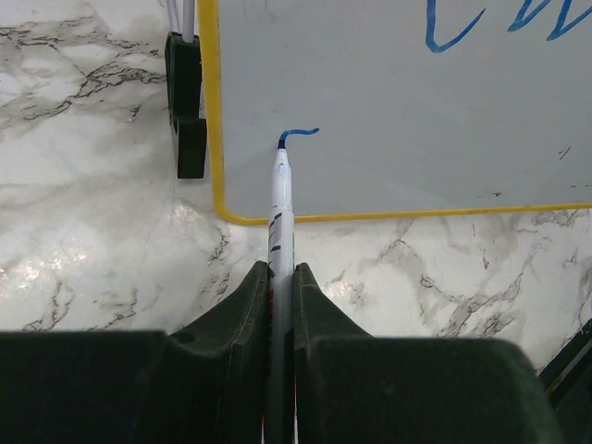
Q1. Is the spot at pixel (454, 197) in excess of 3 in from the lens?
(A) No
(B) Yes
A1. (B)

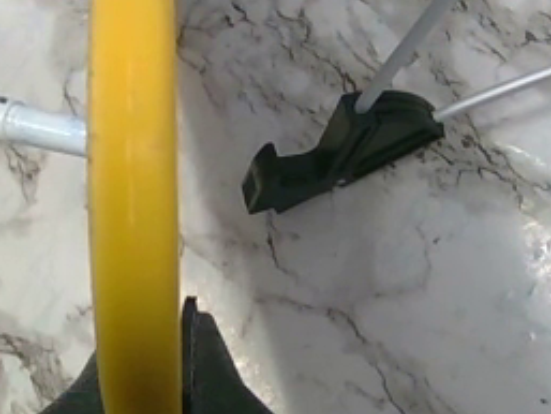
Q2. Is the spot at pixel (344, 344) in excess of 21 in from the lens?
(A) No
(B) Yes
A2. (A)

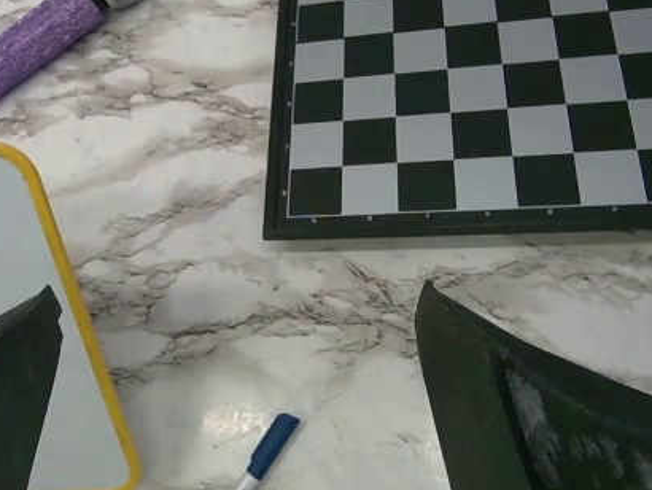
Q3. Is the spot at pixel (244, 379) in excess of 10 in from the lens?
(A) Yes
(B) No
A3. (A)

